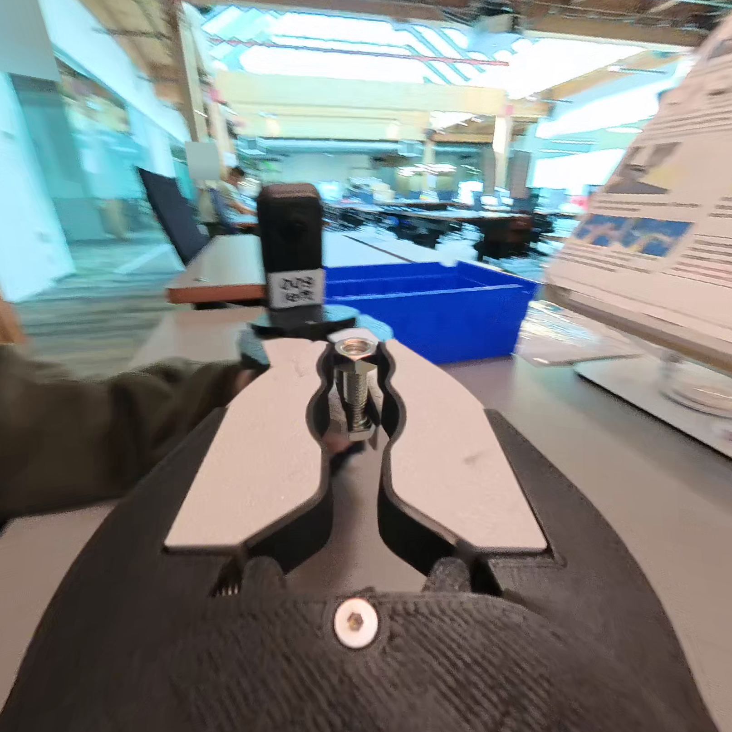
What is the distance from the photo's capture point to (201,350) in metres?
0.533

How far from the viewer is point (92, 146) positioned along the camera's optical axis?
4.617 meters

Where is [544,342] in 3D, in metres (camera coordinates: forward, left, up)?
(0.575, -0.274, 0.037)

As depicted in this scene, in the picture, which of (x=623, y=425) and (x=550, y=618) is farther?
(x=623, y=425)

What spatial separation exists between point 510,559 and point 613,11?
23.901 ft

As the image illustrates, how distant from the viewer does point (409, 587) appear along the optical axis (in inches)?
8.35

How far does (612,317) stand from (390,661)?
40.7 cm

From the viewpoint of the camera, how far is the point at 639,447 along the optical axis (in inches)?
13.17

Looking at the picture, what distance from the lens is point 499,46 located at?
4.582 meters

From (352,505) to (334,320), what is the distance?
135mm

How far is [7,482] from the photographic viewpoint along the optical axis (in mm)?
252

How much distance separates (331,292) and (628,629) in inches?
22.56

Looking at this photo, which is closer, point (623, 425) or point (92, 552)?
point (92, 552)

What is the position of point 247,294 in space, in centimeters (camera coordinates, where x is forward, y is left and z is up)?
(75.9, 25.1, 15.0)

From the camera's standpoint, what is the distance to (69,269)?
15.081ft

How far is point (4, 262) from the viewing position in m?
3.483

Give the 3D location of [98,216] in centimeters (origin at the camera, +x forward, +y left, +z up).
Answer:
(461.3, 346.7, 192.5)

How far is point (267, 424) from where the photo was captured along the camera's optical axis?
3.47 inches

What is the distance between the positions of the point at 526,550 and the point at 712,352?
1.060 ft

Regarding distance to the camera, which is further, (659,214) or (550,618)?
(659,214)

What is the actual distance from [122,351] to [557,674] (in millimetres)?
2906
